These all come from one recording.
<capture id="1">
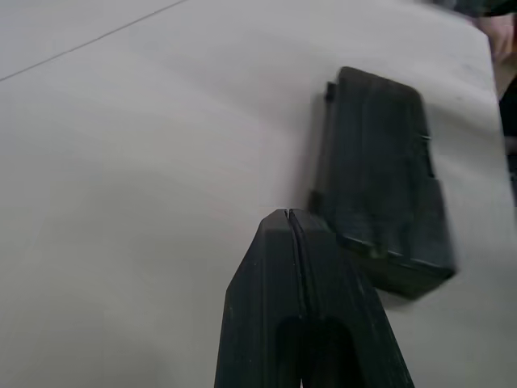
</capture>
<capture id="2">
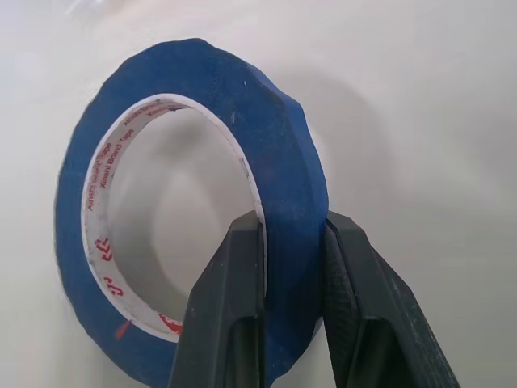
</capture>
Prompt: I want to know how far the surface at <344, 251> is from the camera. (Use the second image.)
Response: 6.9 cm

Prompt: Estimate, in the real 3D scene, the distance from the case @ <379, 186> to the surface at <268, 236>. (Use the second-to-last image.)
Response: 13.8 cm

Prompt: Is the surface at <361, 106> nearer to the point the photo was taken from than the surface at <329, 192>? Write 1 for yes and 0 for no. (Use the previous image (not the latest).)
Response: 0

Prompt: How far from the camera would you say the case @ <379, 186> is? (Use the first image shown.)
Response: 19.0 cm

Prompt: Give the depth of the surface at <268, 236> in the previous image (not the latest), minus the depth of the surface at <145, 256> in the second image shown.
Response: -8.3 cm

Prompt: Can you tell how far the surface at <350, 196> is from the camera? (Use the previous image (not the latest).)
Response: 17.8 cm

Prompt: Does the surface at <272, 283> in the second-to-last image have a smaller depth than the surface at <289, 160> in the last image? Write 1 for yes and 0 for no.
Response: 1

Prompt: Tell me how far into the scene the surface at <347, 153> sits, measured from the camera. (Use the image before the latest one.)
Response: 20.2 cm

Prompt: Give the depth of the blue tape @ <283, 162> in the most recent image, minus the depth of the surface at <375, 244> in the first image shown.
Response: -7.7 cm

